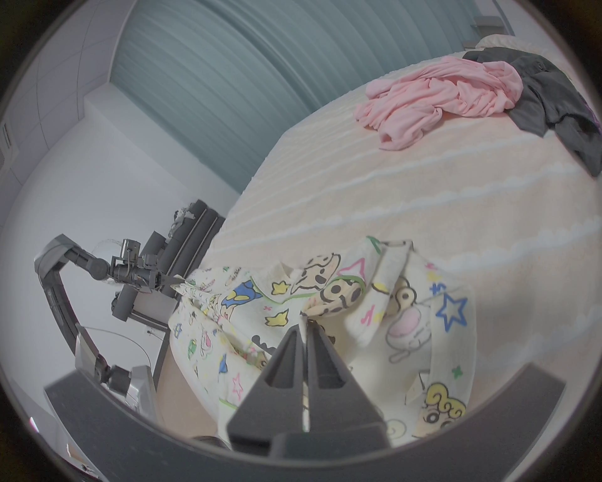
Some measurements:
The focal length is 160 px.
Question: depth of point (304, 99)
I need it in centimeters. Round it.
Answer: 110 cm.

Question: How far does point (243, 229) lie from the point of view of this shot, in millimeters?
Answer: 432 mm.

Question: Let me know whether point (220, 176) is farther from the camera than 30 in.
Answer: Yes.

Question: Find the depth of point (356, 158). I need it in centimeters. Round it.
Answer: 28 cm.

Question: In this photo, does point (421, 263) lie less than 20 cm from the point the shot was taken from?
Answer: Yes.

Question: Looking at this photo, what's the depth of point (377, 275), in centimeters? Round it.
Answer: 11 cm.

